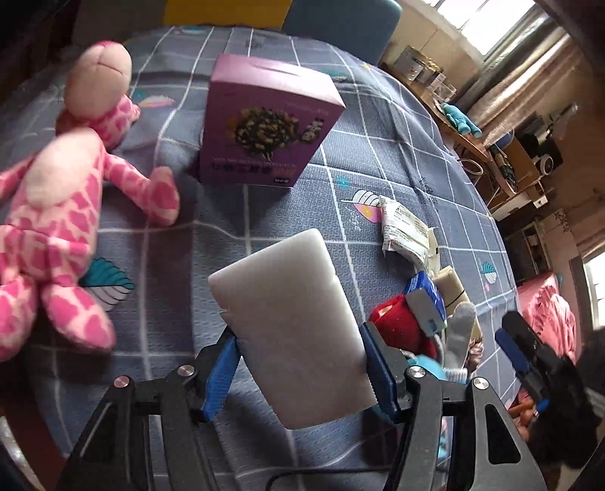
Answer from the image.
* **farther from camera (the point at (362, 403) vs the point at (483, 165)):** The point at (483, 165).
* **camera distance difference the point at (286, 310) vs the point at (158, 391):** 3 centimeters.
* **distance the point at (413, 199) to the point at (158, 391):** 39 centimeters.
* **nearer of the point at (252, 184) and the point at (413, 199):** The point at (252, 184).
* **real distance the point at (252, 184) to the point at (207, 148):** 7 centimeters.
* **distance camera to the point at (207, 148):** 17 centimeters.
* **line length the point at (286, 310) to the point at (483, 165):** 180 centimeters.
